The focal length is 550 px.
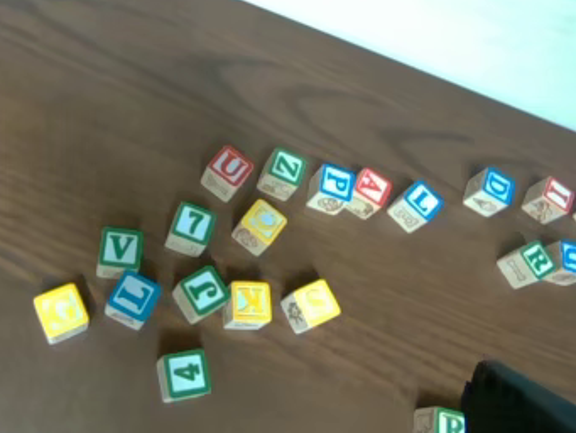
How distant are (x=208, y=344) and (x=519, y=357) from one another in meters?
0.28

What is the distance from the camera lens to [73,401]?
0.37 meters

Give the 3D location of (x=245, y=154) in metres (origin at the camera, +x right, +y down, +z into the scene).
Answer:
(-0.040, -0.056, 0.501)

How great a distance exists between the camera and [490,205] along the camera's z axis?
55.5cm

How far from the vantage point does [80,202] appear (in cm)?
42.8

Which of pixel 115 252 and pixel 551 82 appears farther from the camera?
pixel 551 82

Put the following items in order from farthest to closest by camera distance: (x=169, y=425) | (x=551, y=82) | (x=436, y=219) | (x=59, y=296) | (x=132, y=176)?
(x=551, y=82) > (x=436, y=219) > (x=132, y=176) > (x=169, y=425) > (x=59, y=296)

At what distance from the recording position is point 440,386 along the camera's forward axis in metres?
0.48

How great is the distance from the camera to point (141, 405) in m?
0.39

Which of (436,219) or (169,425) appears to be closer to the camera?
(169,425)

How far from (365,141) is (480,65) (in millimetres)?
162

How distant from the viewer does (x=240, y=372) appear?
42.5 centimetres

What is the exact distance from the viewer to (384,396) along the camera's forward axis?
46.1 centimetres

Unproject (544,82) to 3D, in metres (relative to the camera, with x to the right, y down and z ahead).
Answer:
(0.269, -0.143, 0.620)

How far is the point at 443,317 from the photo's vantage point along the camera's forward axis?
510 mm

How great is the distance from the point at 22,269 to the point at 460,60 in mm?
484

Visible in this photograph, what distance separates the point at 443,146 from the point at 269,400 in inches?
12.54

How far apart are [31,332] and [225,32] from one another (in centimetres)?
34.2

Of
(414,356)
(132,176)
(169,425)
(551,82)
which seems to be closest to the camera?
(169,425)

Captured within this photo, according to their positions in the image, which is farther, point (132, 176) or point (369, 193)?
point (369, 193)

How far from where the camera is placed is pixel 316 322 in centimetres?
43.0

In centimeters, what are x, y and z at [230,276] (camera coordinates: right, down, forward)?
(-4.8, 4.9, 45.1)

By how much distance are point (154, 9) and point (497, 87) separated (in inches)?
14.96
